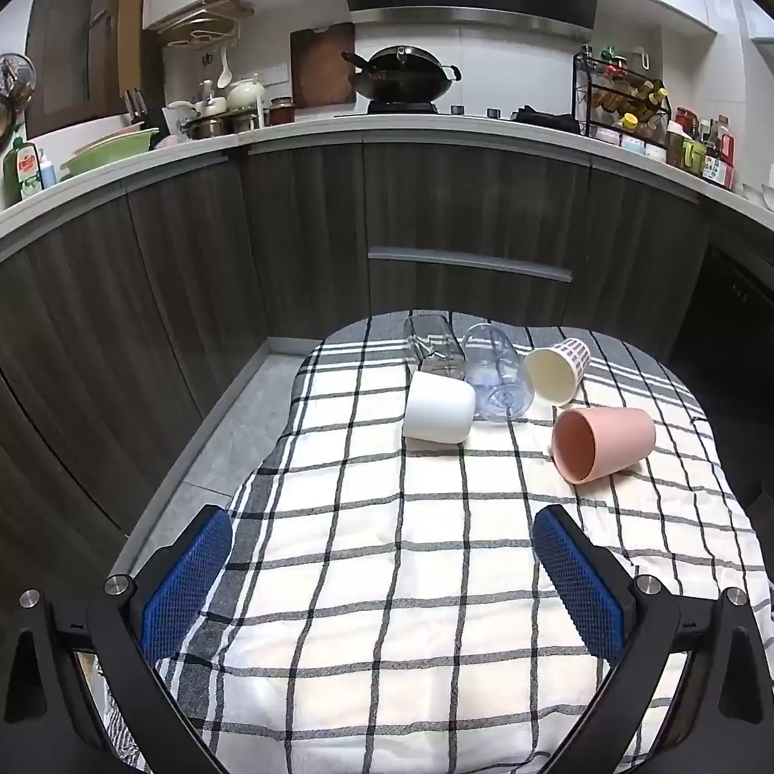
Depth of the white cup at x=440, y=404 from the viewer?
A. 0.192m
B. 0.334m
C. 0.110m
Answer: B
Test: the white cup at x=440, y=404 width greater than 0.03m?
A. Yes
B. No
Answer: A
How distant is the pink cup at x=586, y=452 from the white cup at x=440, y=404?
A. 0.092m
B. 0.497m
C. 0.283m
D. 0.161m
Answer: D
